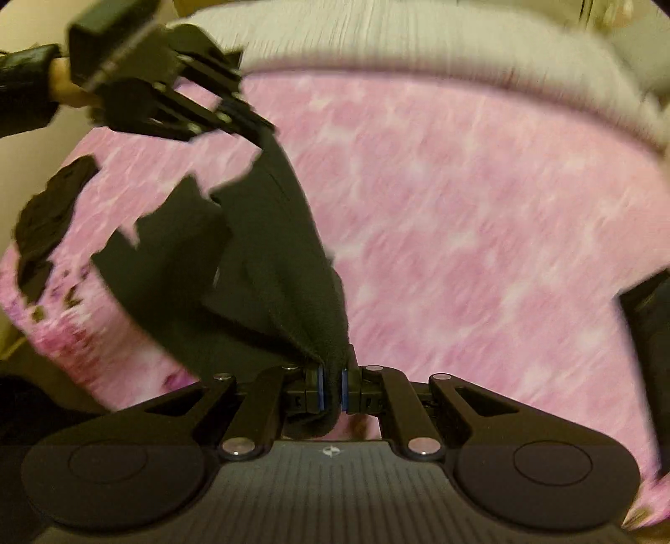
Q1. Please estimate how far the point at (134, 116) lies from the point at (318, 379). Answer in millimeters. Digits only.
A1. 230

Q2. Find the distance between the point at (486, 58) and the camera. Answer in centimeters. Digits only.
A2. 60.5

